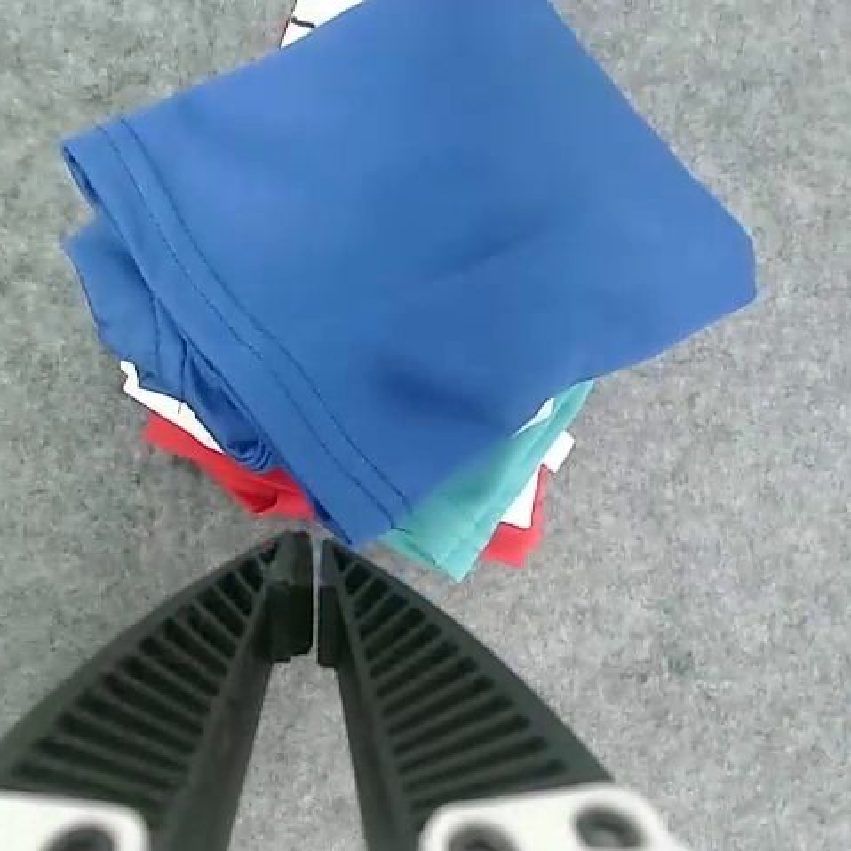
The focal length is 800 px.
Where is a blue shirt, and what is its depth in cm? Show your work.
Pixel: (402, 249)
Endpoints: (149, 386), (617, 89)
Span in pixels = √((617 - 149)² + (386 - 89)²) = 554 px
Actual span ≈ 17.0 cm
Distance = focal length · actual span / span in pixels = 800 · 17.0 / 554 = 24.5 cm
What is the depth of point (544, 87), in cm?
24.8
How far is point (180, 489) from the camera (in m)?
0.288
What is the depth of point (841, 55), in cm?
37.2
